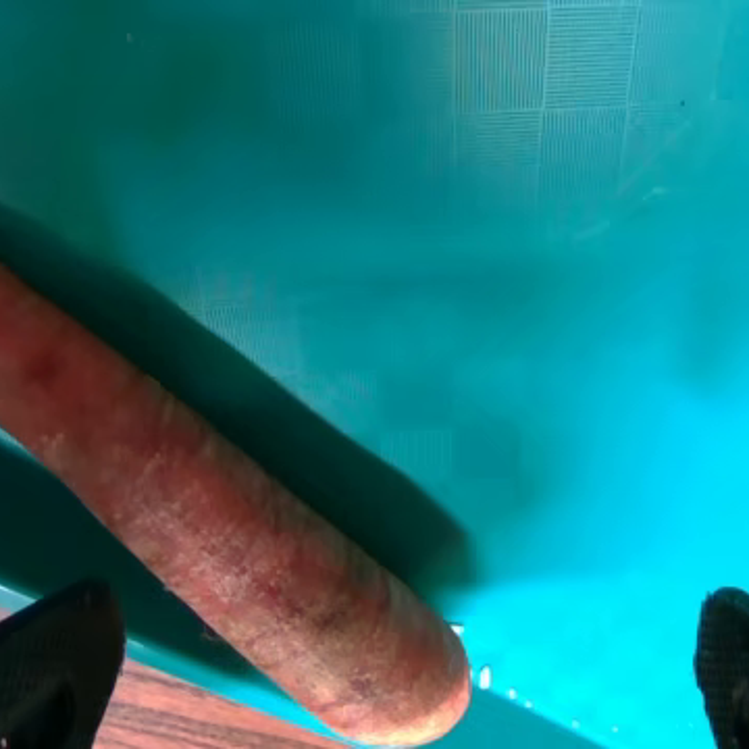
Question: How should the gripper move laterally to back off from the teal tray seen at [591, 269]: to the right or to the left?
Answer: left

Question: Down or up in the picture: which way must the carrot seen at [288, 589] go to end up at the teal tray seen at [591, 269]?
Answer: up

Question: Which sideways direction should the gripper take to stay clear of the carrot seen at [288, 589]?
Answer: right

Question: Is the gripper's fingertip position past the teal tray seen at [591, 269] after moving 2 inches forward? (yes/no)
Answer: yes

